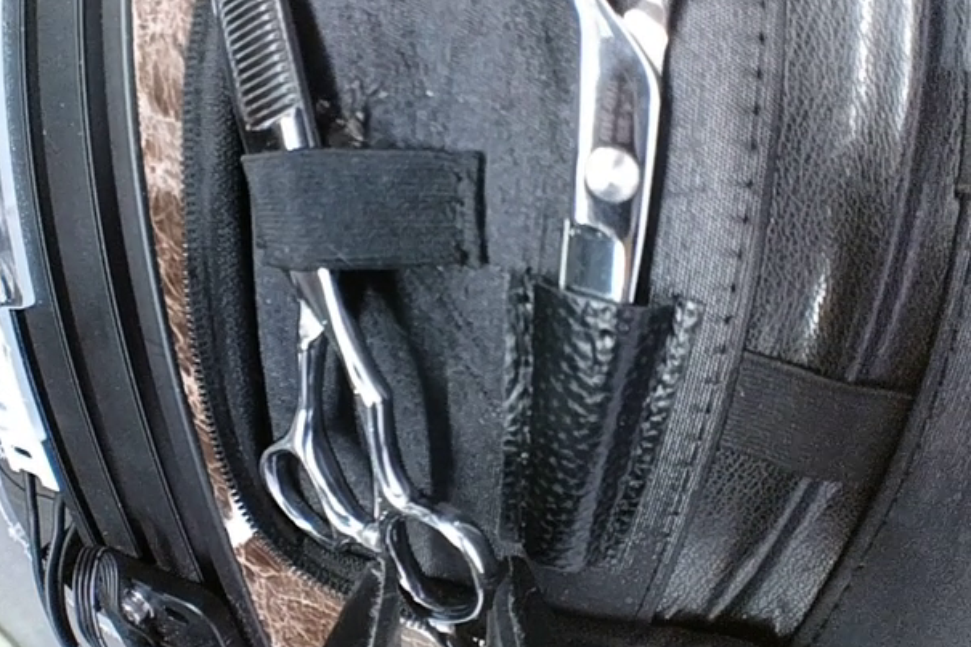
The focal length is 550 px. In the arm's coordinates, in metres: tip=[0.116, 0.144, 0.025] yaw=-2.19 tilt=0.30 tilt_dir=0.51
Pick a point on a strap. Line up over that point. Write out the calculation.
Strap: pixel (334, 209)
Spot straight below the gripper: (456, 552)
Error right in the picture ≈ -0.017 m
Error up in the picture ≈ 0.067 m
Picture right, in the arm's axes = (cos(yaw), sin(yaw)) = (cos(-2.19), sin(-2.19)) = (-0.580, -0.814)
Picture up, in the arm's axes = (-sin(yaw), cos(yaw)) = (0.814, -0.580)
Move = error right × picture right + error up × picture up = -0.017 × (-0.580, -0.814) + 0.067 × (0.814, -0.580) = (0.064, -0.025) m
Goal = tip + move = (0.116, 0.144) + (0.064, -0.025) = (0.180, 0.119) m
Distance to move = √(0.064² + (-0.025)²) = 0.069 m
Lined up already (within 0.02 m)? 0.069 ≥ 0.02, so no
